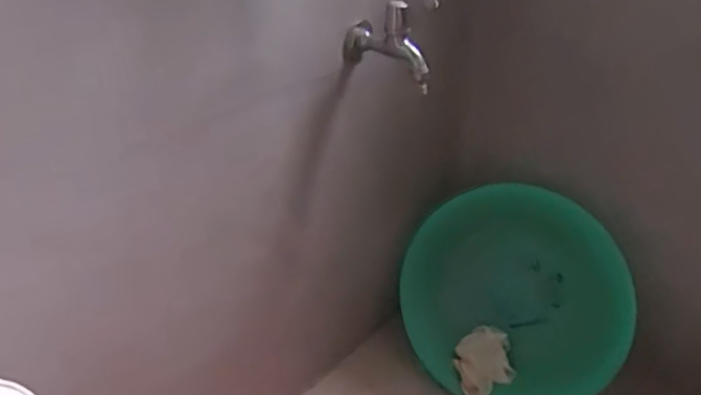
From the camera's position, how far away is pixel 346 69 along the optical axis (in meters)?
0.695

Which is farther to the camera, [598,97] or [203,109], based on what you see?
[598,97]

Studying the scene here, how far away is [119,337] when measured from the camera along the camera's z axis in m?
0.617

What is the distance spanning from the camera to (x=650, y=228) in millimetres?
1019

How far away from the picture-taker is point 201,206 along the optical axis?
59.4cm

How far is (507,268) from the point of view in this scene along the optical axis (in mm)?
999

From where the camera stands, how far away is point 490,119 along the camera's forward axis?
96.9 centimetres

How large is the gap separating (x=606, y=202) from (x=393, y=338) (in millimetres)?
440

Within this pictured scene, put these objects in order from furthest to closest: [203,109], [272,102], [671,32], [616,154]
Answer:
[616,154]
[671,32]
[272,102]
[203,109]

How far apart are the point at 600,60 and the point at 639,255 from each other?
355 mm

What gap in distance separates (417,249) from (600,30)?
0.449 m

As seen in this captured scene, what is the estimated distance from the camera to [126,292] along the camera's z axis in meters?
0.604

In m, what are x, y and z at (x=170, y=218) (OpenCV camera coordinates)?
(-0.178, 0.021, 0.589)

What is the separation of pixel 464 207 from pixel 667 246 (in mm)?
362

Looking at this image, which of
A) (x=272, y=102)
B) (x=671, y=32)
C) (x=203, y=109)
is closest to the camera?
(x=203, y=109)

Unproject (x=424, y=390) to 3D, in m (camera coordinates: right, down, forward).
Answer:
(0.123, 0.319, 0.982)

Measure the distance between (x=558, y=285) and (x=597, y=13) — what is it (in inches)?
17.10

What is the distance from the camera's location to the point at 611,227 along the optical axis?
40.70 inches

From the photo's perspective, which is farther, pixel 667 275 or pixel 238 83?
pixel 667 275

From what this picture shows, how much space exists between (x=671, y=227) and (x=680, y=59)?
0.945 feet

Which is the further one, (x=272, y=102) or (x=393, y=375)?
(x=393, y=375)

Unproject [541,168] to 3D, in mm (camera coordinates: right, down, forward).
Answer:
(330, -50, 1015)

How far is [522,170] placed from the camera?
102.0cm
